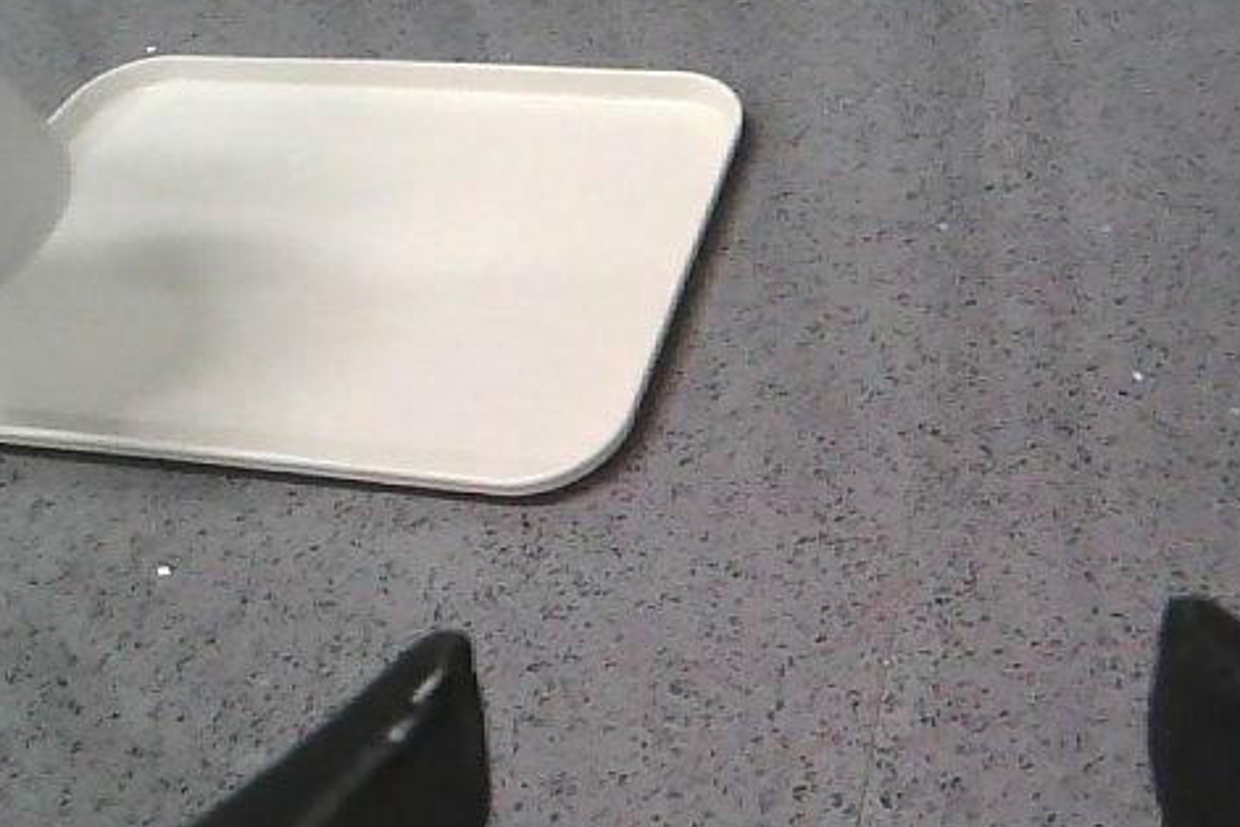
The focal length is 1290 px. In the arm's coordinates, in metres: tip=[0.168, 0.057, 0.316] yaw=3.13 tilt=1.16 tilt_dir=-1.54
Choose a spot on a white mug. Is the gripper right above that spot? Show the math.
White mug: pixel (19, 167)
Spot straight below the gripper: below the image
Offset right in the image ~ -0.259 m
Offset up in the image ~ 0.271 m
Image right, in the arm's axes = (cos(yaw), sin(yaw)) = (cos(3.13), sin(3.13)) = (-1.000, 0.012)
Image up, in the arm's axes = (-sin(yaw), cos(yaw)) = (-0.012, -1.000)
Move = offset right * image right + offset up * image up = -0.259 * (-1.000, 0.012) + 0.271 * (-0.012, -1.000) = (0.256, -0.274) m
Target = tip + move = (0.168, 0.057) + (0.256, -0.274) = (0.424, -0.217) m
Length of the move = sqrt(0.256**2 + (-0.274)**2) = 0.375 m
Lined up (within 0.02 m)? 0.375 >= 0.02, so no
